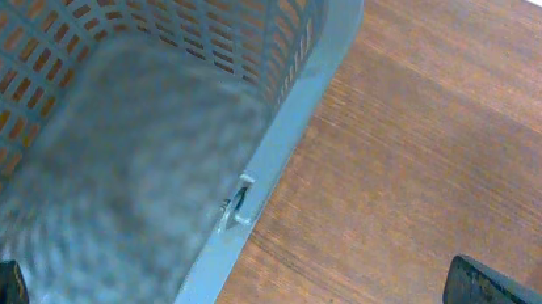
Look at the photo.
Which direction, left or right, aligns the end effector with the grey basket at (84, 45)?
[A] left
[B] right
[A] left
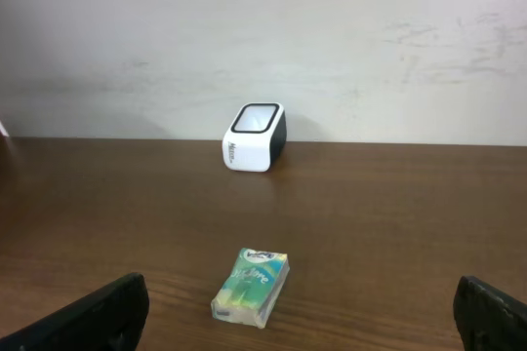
Which direction, left or right, aligns the end effector with the green pack at (242, 302)?
[A] right
[B] left
[B] left
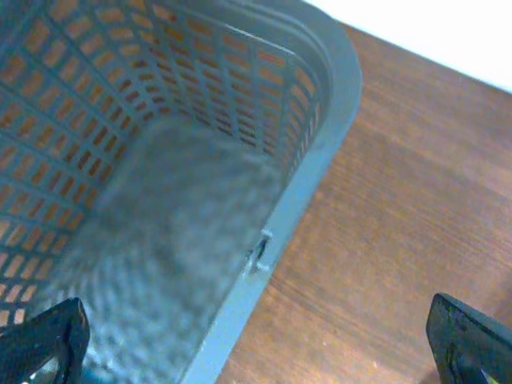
Which direction, left or right, aligns the end effector with the grey basket at (134, 121)?
[A] right
[B] left
[B] left
